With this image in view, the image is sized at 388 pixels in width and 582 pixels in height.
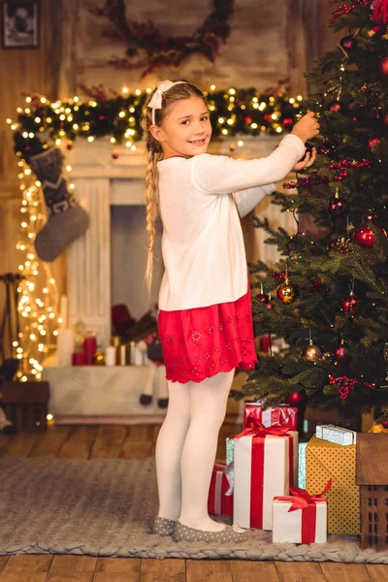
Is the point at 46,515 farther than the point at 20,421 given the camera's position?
No

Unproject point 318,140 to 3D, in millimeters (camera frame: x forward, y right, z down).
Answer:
(3502, 440, -533)

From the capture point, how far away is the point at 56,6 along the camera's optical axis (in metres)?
6.16

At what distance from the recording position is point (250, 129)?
18.7ft

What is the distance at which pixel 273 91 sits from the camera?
5961 mm

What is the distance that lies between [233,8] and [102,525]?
3.70 m

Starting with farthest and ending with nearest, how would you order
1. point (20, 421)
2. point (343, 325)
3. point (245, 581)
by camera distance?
point (20, 421), point (343, 325), point (245, 581)

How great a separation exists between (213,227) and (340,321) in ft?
1.82

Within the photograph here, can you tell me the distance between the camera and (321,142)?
3.48 metres

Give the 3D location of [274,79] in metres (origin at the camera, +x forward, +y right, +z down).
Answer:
(6.04, 0.49, -1.29)

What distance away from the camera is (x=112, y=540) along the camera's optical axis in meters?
3.12

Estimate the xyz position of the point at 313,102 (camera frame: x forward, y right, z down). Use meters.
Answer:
(3.39, 0.41, -0.64)

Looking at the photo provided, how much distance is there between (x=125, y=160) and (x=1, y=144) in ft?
3.55

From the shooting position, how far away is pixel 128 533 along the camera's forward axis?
3.22 meters

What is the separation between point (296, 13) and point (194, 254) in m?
3.49

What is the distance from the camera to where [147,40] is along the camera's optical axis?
19.6 ft

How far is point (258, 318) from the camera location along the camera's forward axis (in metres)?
3.43

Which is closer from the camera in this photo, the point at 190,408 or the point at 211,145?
the point at 190,408

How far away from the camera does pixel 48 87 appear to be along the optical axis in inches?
247

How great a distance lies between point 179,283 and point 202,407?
395mm

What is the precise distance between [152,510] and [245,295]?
3.09 feet

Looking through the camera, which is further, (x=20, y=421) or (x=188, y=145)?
(x=20, y=421)

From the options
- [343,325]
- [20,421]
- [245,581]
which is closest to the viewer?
[245,581]
